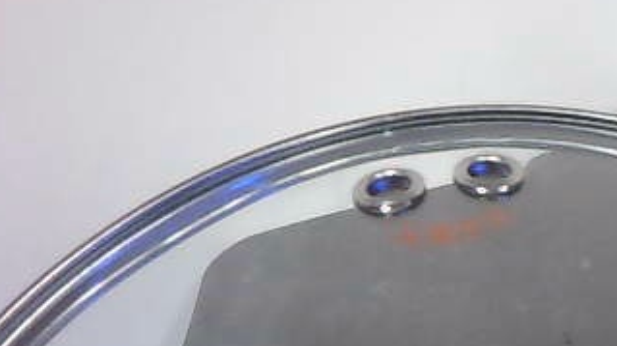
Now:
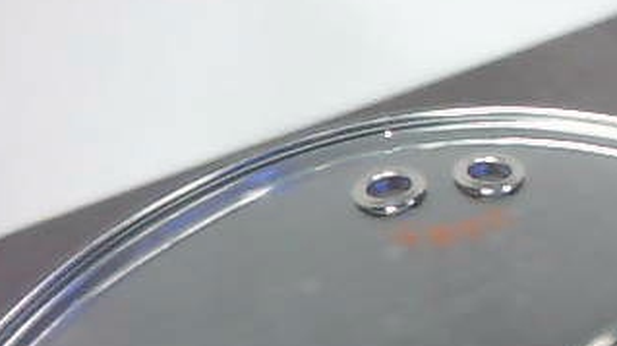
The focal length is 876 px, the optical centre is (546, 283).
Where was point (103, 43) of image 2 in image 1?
[426, 42]
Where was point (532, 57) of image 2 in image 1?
out of view
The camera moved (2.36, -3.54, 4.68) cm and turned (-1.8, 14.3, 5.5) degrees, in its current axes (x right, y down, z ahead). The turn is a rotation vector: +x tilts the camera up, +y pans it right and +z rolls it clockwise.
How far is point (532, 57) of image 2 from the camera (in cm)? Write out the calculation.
Same point in image 1: out of view, so can't triangulate
Depth ≈ 85.2 cm
